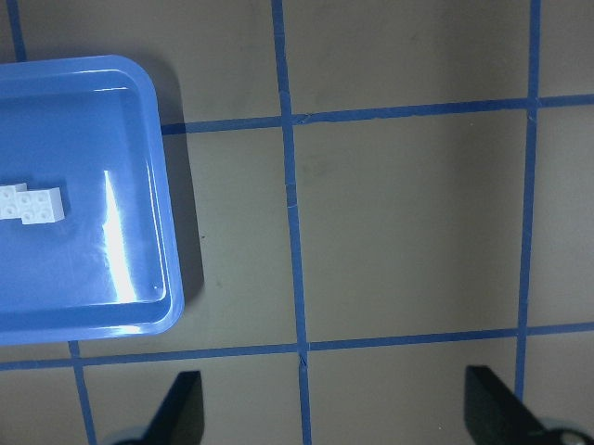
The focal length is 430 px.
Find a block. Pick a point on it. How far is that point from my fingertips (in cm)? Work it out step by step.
Where the fingertips would meet: at (330, 377), depth: about 16.0 cm
Block: at (9, 210), depth: about 41.2 cm
Ahead = object depth - fingertip depth = 41.2 - 16.0 = 25.2 cm
Right of the fingertips: about -28.9 cm
Down from the fingertips: about -6.9 cm
Total distance = sqrt(ahead^2 + right^2 + down^2) = sqrt(25.2^2 + (-28.9)^2 + (-6.9)^2) = 39.0 cm
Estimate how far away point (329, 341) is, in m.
0.470
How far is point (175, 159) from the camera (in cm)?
42.6
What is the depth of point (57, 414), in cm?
48.6
